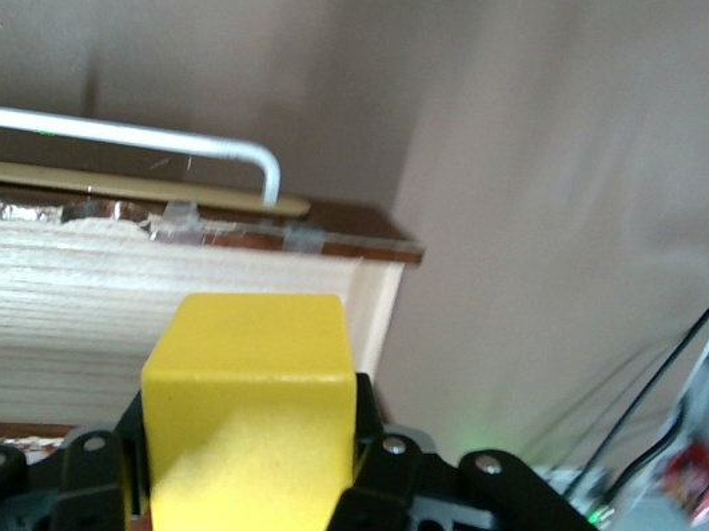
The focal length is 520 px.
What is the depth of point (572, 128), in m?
0.473
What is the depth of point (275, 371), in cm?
12.4
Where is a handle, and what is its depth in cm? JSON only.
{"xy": [8, 118], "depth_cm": 26.6}
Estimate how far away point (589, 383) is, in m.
0.599
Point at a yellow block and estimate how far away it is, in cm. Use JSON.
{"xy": [249, 374], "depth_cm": 12.3}
